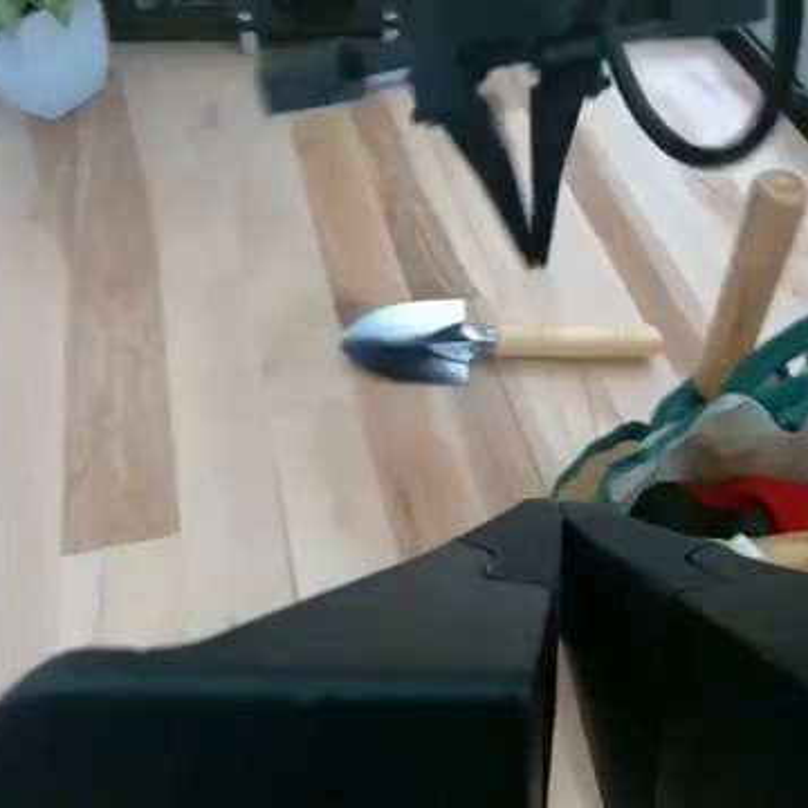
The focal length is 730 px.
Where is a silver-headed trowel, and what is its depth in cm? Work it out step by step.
Location: (414, 340)
Edge pixels: (342, 341), (660, 341)
Size in the image = 660 − 342 = 318 px
Actual size ≈ 17.7 cm
Distance = focal length × actual size / size in the image = 730 × 17.7 / 318 = 40.6 cm
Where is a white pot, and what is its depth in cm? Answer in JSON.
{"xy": [41, 66], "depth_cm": 43.2}
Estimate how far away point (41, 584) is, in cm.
29.0
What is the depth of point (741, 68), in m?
0.646
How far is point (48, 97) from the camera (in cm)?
44.9
